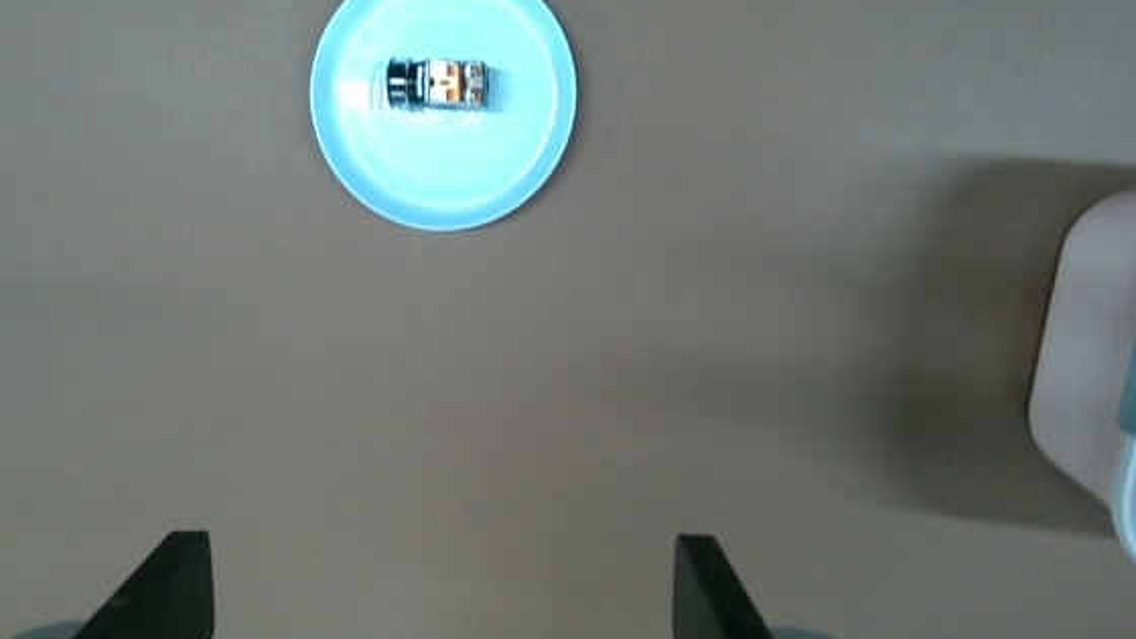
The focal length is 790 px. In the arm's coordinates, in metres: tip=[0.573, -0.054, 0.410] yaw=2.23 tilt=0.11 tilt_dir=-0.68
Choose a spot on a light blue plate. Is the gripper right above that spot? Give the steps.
Light blue plate: pixel (431, 169)
Where the gripper would land: (538, 301)
Offset right in the picture ≈ -0.074 m
Offset up in the picture ≈ 0.097 m
Picture right, in the arm's axes = (cos(yaw), sin(yaw)) = (cos(2.23), sin(2.23)) = (-0.612, 0.790)
Picture up, in the arm's axes = (-sin(yaw), cos(yaw)) = (-0.790, -0.612)
Move = offset right × picture right + offset up × picture up = -0.074 × (-0.612, 0.790) + 0.097 × (-0.790, -0.612) = (-0.031, -0.118) m
Goal = tip + move = (0.573, -0.054) + (-0.031, -0.118) = (0.542, -0.172) m
Distance to move = √((-0.031)² + (-0.118)²) = 0.122 m
Lined up (within 0.02 m)? 0.122 ≥ 0.02, so no
